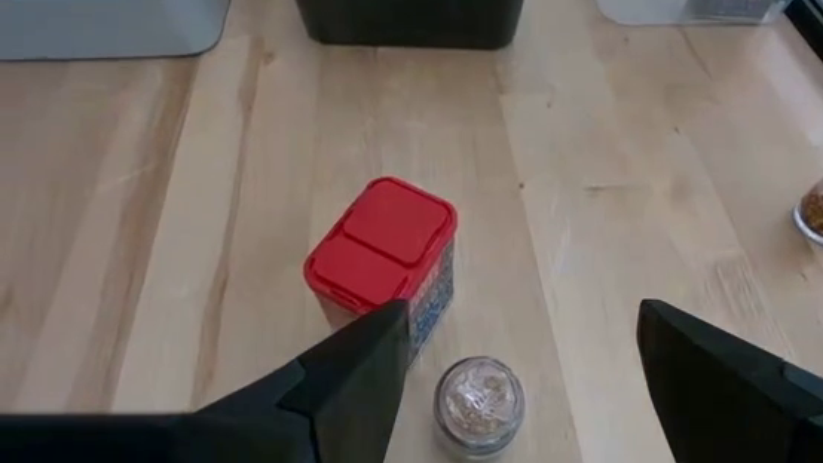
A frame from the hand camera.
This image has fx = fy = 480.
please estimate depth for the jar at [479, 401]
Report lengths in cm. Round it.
20 centimeters
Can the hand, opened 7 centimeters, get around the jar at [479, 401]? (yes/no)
yes
